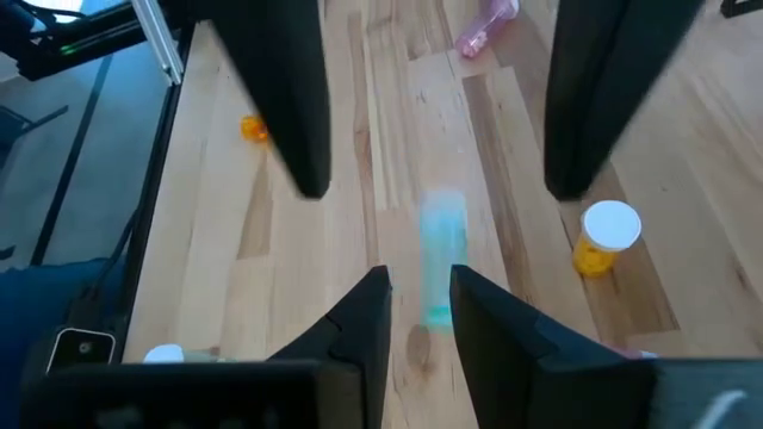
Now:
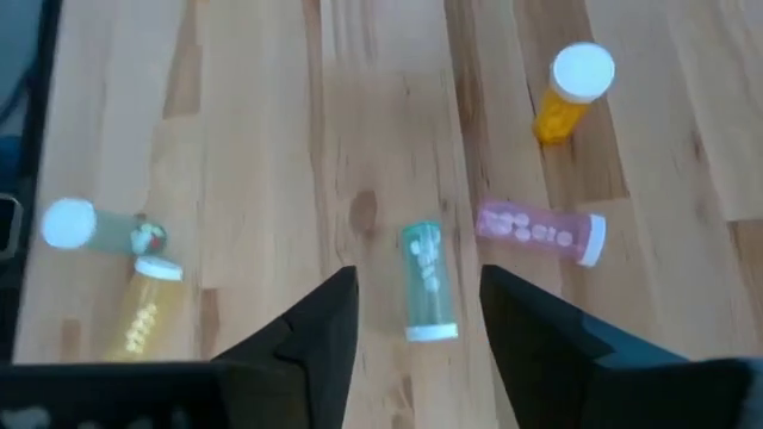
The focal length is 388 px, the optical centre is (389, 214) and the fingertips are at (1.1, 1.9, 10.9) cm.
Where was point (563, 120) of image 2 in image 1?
[600, 258]
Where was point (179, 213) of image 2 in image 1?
[249, 346]
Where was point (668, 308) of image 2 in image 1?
out of view
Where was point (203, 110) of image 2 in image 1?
[272, 251]
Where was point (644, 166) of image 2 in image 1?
[689, 298]
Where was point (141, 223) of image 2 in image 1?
[216, 357]
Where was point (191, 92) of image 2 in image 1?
[262, 237]
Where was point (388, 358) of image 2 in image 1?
out of view
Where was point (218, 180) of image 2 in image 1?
[285, 315]
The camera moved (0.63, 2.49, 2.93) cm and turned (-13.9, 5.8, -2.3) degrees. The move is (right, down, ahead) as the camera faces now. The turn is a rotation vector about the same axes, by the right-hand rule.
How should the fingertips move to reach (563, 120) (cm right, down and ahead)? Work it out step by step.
Same point in image 1: (600, 258)
Lens distortion: small
Without the rotation = (600, 258) rotated by (13.9, -5.8, 2.3) degrees = (551, 171)
Parallax in y = 171 - 120 = 51 px
Pixels from centre = 171 - 214 = -43 px
Depth = (focal length · move down - pixels from centre · move ahead) / parallax = (388 · 2.49 - (-43) · 2.93) / 51 = (966.12 - (-125.99)) / 51 = 1092.11 / 51 = 21.4 cm
Right of the camera = (x - centre x) · depth / focal length = (563 - 389) · 21.4 / 388 = 9.6 cm
Down from the camera = (y - centre y) · depth / focal length = (120 - 214) · 21.4 / 388 = -5.2 cm
From the fingertips = (right, down, depth) - fingertips = (9.6, -5.2, 21.4) - (1.1, 1.9, 10.9) = (8.5, -7.1, 10.5) cm
Between the fingers? no
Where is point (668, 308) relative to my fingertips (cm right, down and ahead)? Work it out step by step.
Same point in image 1: out of view, so can't triangulate
Estimated depth ≈ 20.1 cm
Right of the camera ≈ 14.7 cm
Down from the camera ≈ 4.9 cm
From the fingertips = (right, down, depth) - fingertips = (14.7, 4.9, 20.1) - (1.1, 1.9, 10.9) = (13.6, 3.0, 9.2) cm
Between the fingers? no
